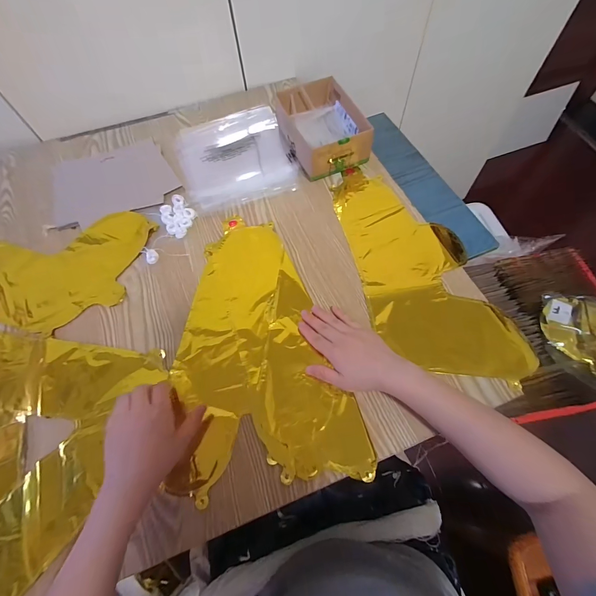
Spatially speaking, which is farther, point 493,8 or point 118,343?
point 493,8

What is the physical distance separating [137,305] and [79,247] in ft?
0.570

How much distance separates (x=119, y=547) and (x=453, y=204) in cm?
66.3

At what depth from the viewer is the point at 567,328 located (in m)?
0.682

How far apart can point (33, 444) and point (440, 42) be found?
1641 mm

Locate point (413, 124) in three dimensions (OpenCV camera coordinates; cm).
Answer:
(52.3, -79.0, 142.8)

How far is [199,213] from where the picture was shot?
56.7 cm

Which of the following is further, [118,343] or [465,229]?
[465,229]

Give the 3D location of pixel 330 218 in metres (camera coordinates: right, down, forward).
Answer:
(0.058, -0.140, 0.554)

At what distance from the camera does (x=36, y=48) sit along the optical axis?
59.5cm

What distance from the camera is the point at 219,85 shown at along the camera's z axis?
0.762 metres

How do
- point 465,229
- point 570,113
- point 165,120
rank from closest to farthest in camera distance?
point 465,229 → point 165,120 → point 570,113

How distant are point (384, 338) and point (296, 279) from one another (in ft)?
0.524

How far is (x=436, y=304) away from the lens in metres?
0.467

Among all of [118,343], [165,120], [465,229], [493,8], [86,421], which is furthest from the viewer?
[493,8]

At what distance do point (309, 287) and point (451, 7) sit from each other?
127.8 cm

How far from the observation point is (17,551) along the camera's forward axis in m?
0.356

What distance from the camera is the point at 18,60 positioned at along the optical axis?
1.925 feet

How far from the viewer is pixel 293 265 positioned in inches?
20.00

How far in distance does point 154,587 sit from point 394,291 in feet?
2.813

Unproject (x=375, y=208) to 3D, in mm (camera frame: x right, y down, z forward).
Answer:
(136, -158, 554)

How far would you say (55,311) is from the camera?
49.4cm

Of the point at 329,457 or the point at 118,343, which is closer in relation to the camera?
the point at 329,457
